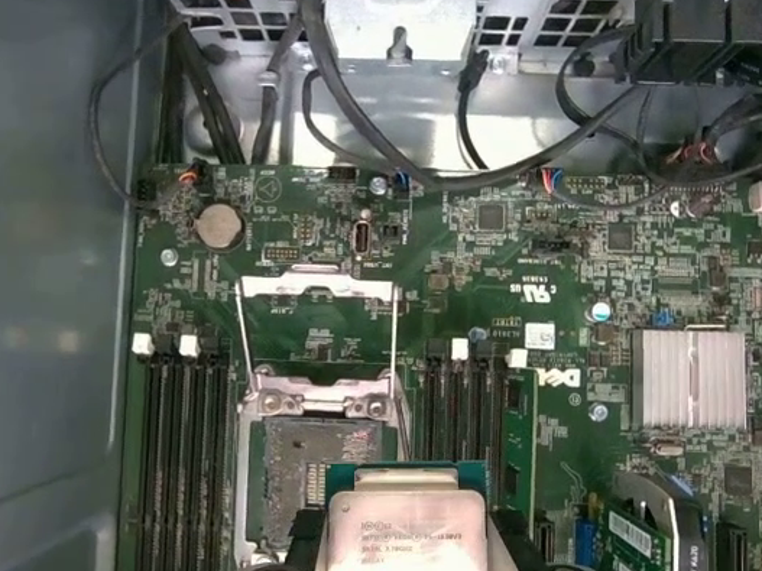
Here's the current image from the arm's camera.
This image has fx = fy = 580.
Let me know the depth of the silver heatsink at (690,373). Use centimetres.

24.1 centimetres

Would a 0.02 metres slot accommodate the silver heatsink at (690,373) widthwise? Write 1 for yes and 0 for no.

0

